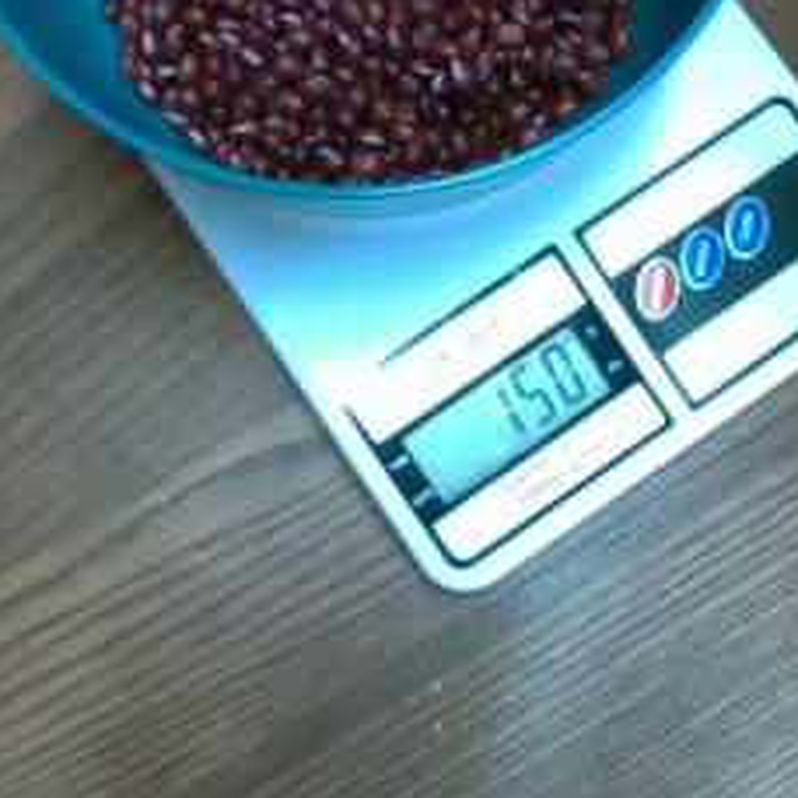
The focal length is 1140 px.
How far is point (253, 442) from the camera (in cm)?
30.5
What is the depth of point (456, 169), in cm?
26.0
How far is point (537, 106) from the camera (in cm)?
26.3
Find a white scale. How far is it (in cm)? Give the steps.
Pixel: (530, 330)
Edges: (304, 388), (783, 66)
Size in pixels = sqrt((783 - 304)^2 + (388 - 66)^2) = 577 px
True size: about 15.1 cm
Depth = focal length * true size / size in pixels = 1140 * 15.1 / 577 = 29.8 cm
